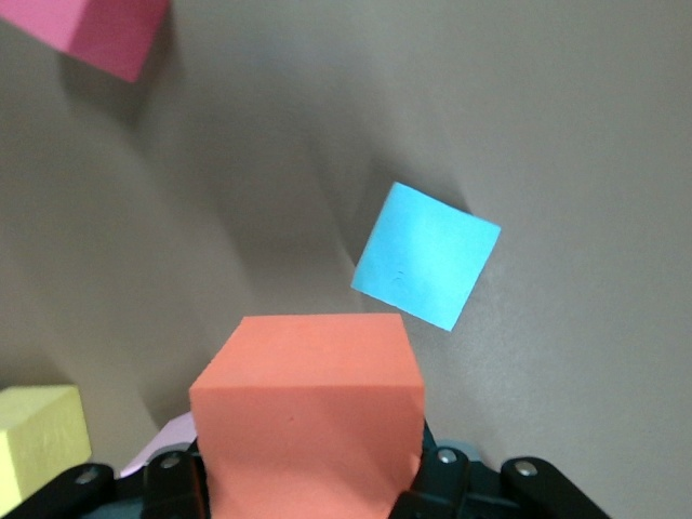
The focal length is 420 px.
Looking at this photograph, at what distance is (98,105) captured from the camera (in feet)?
0.908

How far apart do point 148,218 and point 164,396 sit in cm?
13.0

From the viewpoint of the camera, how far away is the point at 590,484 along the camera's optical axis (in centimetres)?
28.9

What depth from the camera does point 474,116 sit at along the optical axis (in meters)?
0.257

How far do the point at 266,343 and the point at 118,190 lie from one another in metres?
0.209

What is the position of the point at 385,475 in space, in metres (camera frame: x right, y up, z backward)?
(0.010, -0.057, -0.110)

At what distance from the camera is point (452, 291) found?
218 mm

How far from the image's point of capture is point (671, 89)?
0.244 metres

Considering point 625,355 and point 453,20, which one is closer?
point 453,20

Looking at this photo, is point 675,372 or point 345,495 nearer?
point 345,495

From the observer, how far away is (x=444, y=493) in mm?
93

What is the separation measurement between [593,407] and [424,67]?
0.249m

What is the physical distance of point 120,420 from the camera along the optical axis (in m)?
0.313

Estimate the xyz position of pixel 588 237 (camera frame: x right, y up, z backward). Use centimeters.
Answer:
(15.2, 1.5, -26.2)

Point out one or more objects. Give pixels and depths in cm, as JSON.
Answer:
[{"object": "light blue block", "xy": [427, 254], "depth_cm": 21.6}, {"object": "orange block", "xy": [309, 415], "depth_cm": 10.7}]

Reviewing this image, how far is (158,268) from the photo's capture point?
292 millimetres

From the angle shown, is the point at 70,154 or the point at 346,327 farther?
the point at 70,154

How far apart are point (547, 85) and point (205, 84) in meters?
0.213
